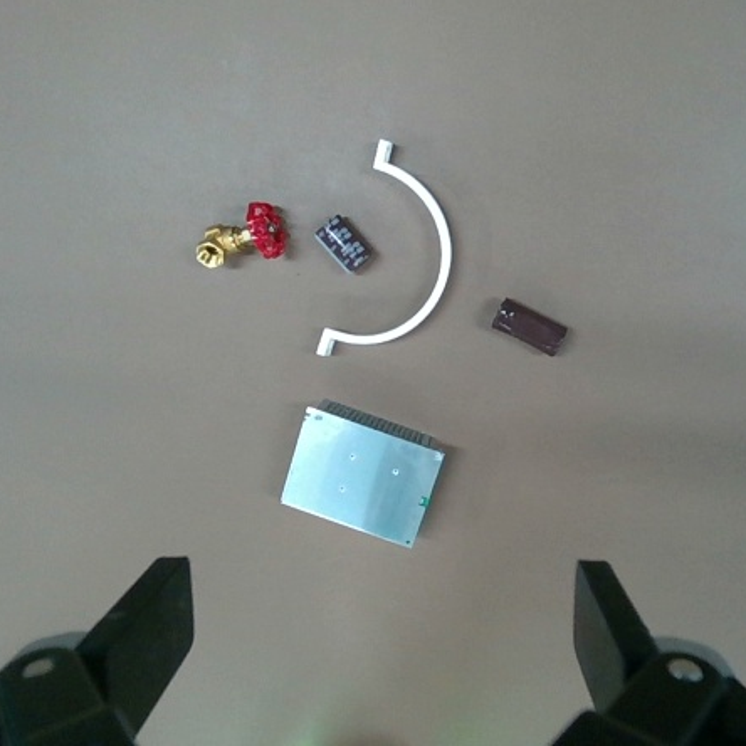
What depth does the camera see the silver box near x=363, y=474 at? Around 23.3 in.
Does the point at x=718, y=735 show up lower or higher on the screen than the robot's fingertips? Lower.
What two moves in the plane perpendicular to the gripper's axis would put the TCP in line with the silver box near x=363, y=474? Left: 1.8 in, then down: 3.5 in.
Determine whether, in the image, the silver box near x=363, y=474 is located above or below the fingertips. Above.
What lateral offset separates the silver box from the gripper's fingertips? Left: 1.8 in.
